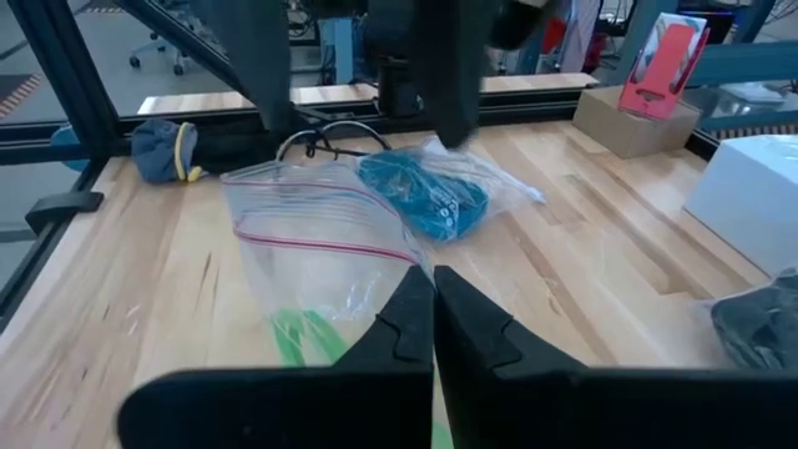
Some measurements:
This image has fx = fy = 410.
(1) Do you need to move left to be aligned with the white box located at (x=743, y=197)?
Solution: No
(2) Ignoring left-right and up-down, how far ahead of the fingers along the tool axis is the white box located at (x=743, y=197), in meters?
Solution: 0.256 m
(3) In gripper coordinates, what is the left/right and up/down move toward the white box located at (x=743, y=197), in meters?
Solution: Right 0.303 m / down 0.052 m
